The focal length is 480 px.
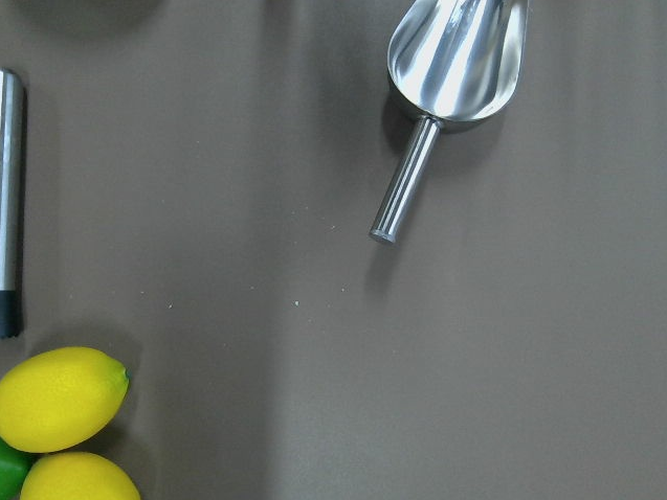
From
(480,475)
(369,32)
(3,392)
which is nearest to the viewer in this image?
(3,392)

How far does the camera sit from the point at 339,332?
37.4 centimetres

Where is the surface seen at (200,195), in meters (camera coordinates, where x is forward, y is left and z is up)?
(0.381, 0.105, 0.043)

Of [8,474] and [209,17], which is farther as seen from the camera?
[209,17]

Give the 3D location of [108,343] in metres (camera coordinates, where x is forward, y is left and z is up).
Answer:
(0.373, 0.173, -0.072)

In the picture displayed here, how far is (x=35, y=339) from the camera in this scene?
1.224 feet

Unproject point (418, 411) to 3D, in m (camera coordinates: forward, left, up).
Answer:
(0.370, -0.065, -0.124)

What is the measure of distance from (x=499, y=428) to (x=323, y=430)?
0.443ft

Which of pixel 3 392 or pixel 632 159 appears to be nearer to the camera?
pixel 3 392

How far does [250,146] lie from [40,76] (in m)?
0.18

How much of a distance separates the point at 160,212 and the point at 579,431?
365 mm

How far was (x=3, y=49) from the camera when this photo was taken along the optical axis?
1.278 ft

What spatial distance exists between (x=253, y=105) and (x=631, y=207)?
1.019 ft

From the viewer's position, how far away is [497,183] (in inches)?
15.04

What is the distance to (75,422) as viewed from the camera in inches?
12.54

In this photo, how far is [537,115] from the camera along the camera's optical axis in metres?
0.39

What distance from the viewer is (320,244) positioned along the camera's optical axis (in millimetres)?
379

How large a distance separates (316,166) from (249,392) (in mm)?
183

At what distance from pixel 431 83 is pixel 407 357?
0.21 m

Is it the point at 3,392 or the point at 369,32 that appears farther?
the point at 369,32

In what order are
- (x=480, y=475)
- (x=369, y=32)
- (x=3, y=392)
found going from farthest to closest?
(x=369, y=32) → (x=480, y=475) → (x=3, y=392)

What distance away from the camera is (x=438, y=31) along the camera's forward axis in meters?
0.37

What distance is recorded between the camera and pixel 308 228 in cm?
38.0
